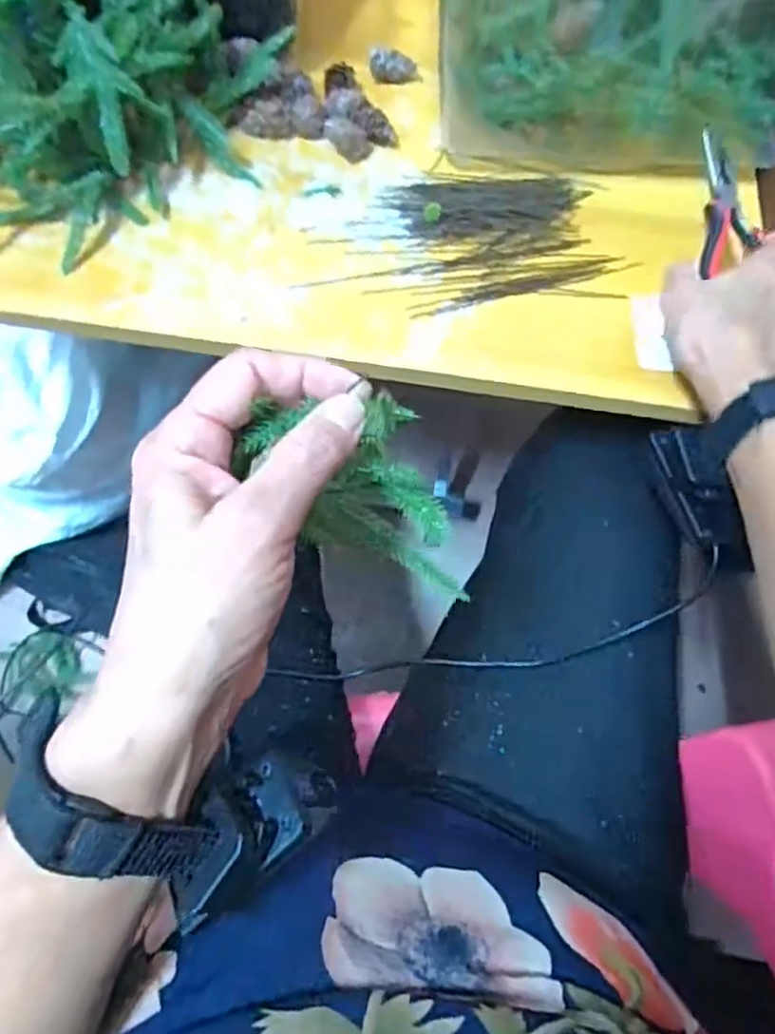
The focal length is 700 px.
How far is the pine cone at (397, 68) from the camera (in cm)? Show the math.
Opposite edges: (369, 66), (417, 66)
True span ≈ 3.8 cm
Span in the image = 417 − 369 = 48 px
Depth = focal length × true span ÷ span in the image = 700 × 3.8 ÷ 48 = 55.4 cm
